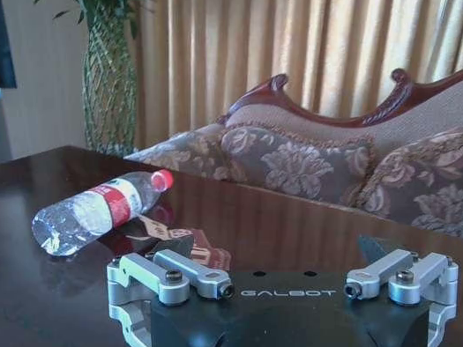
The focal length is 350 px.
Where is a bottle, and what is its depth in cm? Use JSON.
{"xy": [68, 225], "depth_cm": 40.1}
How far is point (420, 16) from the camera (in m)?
1.897
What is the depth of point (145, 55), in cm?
264.5
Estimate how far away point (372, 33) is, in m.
2.025
